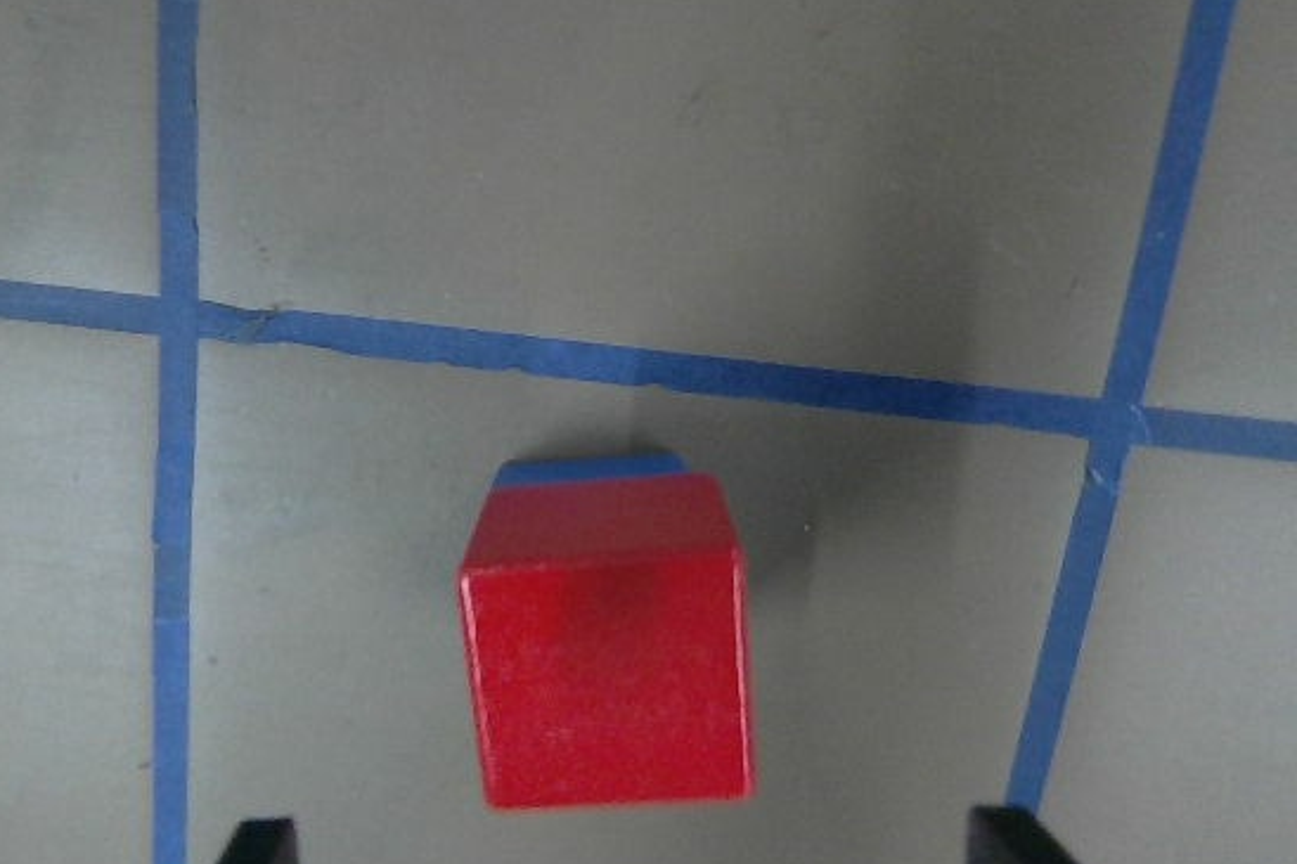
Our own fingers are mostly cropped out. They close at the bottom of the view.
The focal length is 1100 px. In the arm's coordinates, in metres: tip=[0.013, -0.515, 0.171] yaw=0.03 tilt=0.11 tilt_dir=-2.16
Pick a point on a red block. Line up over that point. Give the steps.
Red block: pixel (607, 671)
Spot straight below the gripper: (624, 727)
Offset right in the image ≈ -0.003 m
Offset up in the image ≈ 0.011 m
Image right, in the arm's axes = (cos(yaw), sin(yaw)) = (cos(0.03), sin(0.03)) = (1.000, 0.030)
Image up, in the arm's axes = (-sin(yaw), cos(yaw)) = (-0.030, 1.000)
Move = offset right * image right + offset up * image up = -0.003 * (1.000, 0.030) + 0.011 * (-0.030, 1.000) = (-0.003, 0.011) m
Target = tip + move = (0.013, -0.515) + (-0.003, 0.011) = (0.010, -0.504) m
Distance to move = sqrt((-0.003)^2 + 0.011^2) = 0.011 m
Lined up before the move (within 0.02 m)? 0.011 < 0.02, so yes
